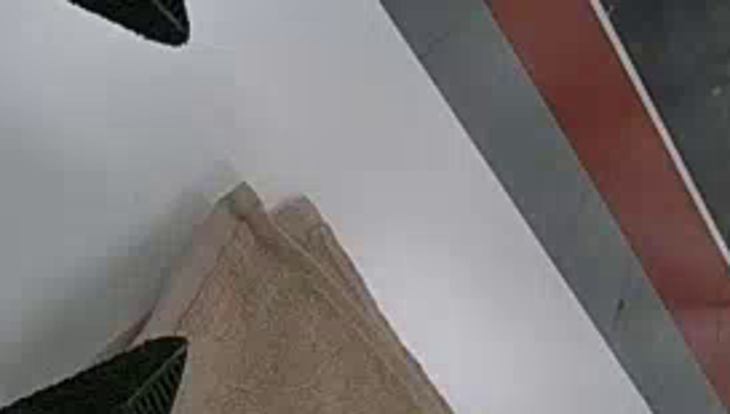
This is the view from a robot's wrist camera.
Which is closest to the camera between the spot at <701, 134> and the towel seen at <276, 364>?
The towel seen at <276, 364> is closest.
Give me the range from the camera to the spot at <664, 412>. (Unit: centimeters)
It's about 223.4 centimeters away.
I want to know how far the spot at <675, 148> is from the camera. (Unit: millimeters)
2969 millimeters.
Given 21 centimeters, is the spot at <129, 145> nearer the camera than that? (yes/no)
no
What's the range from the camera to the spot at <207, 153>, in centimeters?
Roughly 30.5 centimeters from the viewpoint.
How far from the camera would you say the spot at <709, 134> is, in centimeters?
It's about 344.8 centimeters away.
